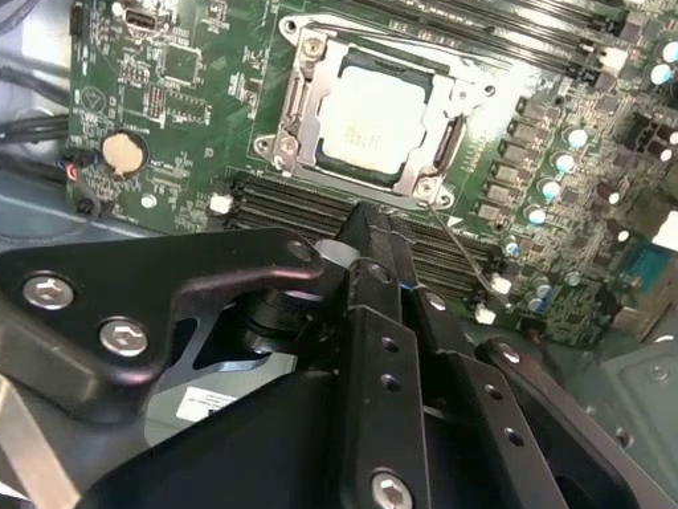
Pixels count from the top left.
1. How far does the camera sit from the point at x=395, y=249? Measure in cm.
Around 14.4 cm
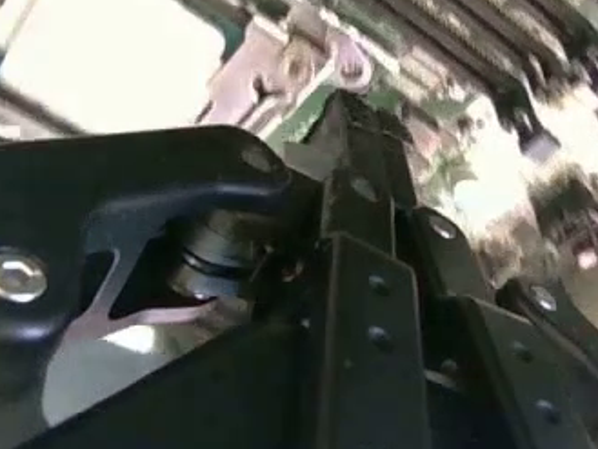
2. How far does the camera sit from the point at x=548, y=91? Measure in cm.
Around 15.7 cm
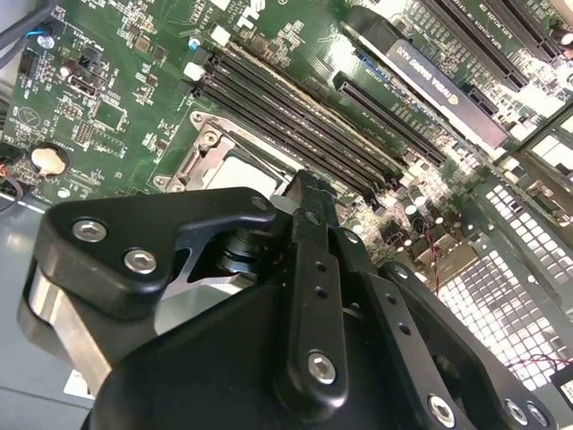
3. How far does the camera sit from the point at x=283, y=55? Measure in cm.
Around 20.0 cm
